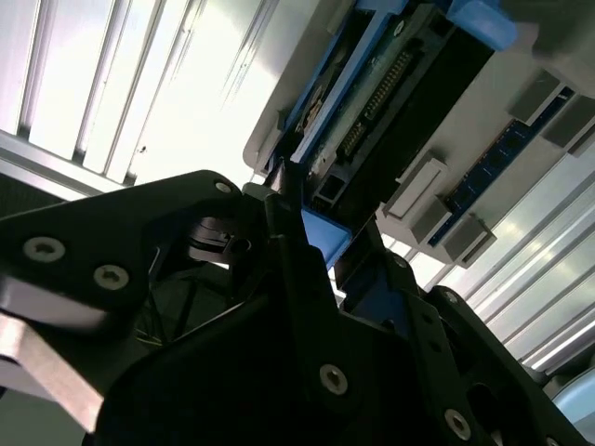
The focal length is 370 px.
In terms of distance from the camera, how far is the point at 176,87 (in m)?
0.255

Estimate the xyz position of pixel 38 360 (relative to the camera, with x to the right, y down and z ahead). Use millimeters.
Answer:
(-43, 23, 61)

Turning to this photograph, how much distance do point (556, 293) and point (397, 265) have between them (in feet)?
1.069

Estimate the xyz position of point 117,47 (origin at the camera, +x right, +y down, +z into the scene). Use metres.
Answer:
(-0.118, -0.115, 0.241)

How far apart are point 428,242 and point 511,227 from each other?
0.289ft

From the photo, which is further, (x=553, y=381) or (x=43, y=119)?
(x=553, y=381)

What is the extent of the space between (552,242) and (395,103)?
300 mm

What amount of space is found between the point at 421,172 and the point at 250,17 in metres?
0.158

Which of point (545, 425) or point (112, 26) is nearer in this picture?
point (545, 425)

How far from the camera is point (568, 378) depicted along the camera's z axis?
39.7 cm

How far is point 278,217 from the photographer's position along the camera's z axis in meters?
0.107

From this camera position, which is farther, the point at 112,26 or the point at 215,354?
the point at 112,26

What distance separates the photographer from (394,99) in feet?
0.351

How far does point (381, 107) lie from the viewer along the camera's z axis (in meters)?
0.109

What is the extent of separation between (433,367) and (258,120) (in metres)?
0.220

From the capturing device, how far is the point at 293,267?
3.34 inches

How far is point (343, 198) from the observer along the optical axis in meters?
0.122

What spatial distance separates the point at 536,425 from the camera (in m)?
0.080

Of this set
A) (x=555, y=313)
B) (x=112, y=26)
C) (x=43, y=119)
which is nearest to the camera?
(x=112, y=26)

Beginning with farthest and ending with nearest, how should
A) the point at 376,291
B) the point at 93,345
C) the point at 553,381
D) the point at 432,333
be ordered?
the point at 553,381
the point at 376,291
the point at 432,333
the point at 93,345

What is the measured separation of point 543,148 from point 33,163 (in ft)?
1.269

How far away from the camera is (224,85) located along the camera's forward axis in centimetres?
25.4

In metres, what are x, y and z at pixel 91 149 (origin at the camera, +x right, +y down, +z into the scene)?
(-0.154, -0.055, 0.277)
